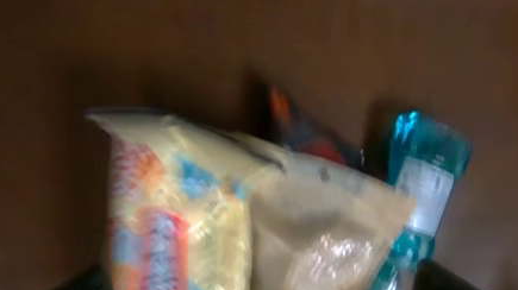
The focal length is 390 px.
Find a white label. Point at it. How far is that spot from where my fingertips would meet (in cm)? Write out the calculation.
Where the fingertips would meet: at (261, 283), depth ≈ 9.5 cm
White label: at (424, 182), depth ≈ 34.5 cm
Forward = object depth − fingertip depth = 34.5 − 9.5 = 25.0 cm
Right of the fingertips ≈ 14.3 cm
Down from the fingertips ≈ -0.2 cm
Total distance = √(forward² + right² + down²) = √(25.0² + 14.3² + (-0.2)²) = 28.8 cm
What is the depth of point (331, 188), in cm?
32.7
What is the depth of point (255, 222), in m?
0.31
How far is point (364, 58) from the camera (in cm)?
36.2
